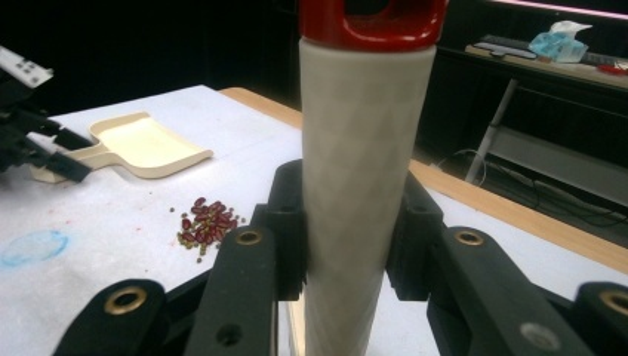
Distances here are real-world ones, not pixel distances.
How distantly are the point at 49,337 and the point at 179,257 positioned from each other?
106 mm

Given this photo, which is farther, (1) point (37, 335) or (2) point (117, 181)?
(2) point (117, 181)

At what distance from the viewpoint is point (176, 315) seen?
0.214 ft

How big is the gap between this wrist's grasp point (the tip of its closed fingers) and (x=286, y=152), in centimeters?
38.8

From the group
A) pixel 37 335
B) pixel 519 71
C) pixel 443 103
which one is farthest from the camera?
pixel 443 103

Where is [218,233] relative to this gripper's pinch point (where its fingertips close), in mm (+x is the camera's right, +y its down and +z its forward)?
(-107, 49, 222)

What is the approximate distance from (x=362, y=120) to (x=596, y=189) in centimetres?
174.0

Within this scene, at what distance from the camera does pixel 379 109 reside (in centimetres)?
6.2

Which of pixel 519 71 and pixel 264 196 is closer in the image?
pixel 264 196

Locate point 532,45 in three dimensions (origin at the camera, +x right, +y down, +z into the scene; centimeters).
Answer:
(76.1, -46.2, 110.4)

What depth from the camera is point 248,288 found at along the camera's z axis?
0.06 meters

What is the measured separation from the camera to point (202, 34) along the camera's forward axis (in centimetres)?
124.3

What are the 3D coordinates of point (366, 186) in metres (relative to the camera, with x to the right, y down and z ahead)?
(0.012, 0.002, 0.070)

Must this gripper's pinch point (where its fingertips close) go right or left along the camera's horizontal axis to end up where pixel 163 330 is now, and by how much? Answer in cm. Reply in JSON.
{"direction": "left", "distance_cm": 3.7}

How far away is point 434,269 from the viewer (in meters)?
0.08

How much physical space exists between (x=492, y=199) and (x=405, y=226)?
1.532ft

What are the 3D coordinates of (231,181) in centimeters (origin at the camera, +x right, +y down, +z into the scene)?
(-10.5, 0.4, 41.6)

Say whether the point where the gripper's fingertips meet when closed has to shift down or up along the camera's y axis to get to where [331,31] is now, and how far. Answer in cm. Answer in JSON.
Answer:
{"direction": "up", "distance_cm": 3.4}

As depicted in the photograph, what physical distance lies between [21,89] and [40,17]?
26.95 inches

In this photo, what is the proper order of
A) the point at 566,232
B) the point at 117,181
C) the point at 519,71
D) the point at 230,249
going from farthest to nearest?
the point at 519,71
the point at 566,232
the point at 117,181
the point at 230,249

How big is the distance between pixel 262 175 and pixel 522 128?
4.703 ft

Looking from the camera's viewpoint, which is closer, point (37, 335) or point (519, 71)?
point (37, 335)

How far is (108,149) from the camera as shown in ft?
1.37

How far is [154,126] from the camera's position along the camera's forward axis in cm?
51.5

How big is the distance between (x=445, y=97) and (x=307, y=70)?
1838mm

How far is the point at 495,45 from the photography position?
1152 mm

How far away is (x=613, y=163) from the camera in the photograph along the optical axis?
4.159ft
